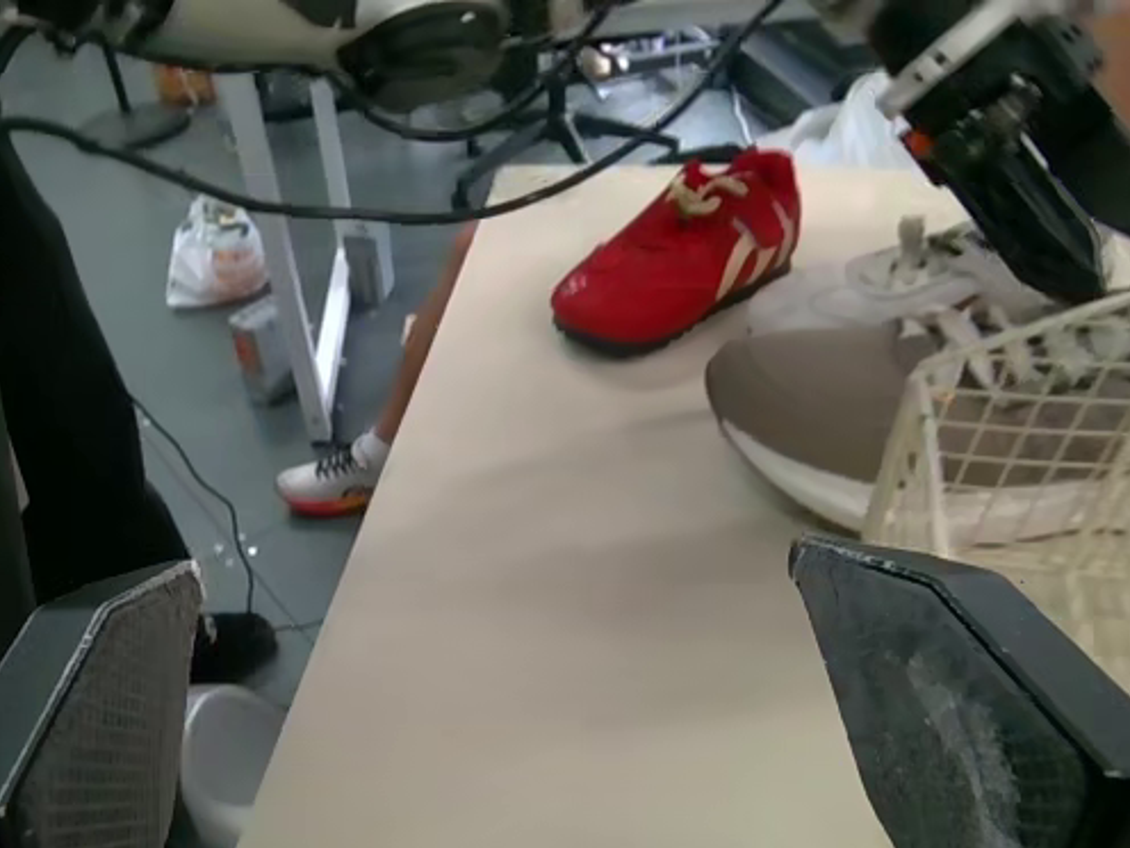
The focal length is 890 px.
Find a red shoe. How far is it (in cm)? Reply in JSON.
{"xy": [714, 240], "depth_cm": 46.5}
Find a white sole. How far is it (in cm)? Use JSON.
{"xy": [1008, 514], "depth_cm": 31.3}
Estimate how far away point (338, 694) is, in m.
0.34
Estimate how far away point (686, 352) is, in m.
0.47
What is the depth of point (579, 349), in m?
0.49
